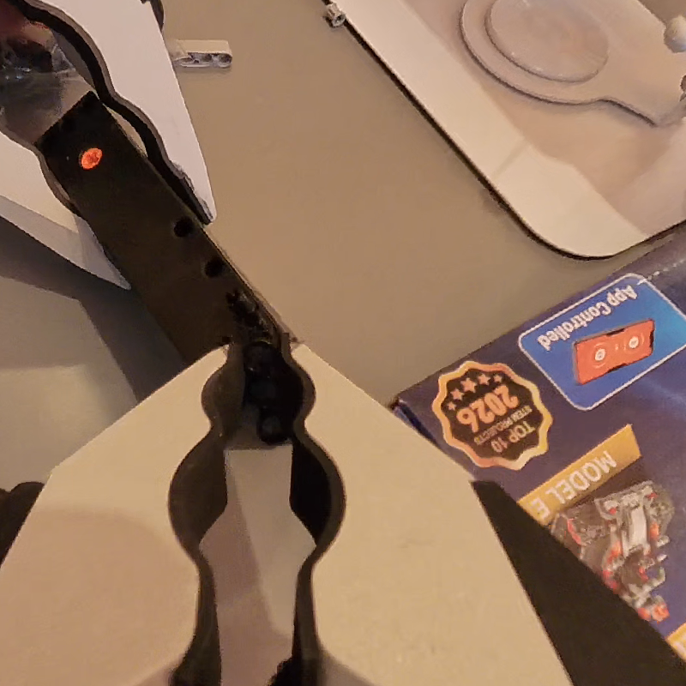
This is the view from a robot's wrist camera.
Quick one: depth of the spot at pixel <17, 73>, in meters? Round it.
0.28m.
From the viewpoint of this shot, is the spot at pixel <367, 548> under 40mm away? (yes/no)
No.
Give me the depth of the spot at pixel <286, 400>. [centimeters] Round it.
13cm.
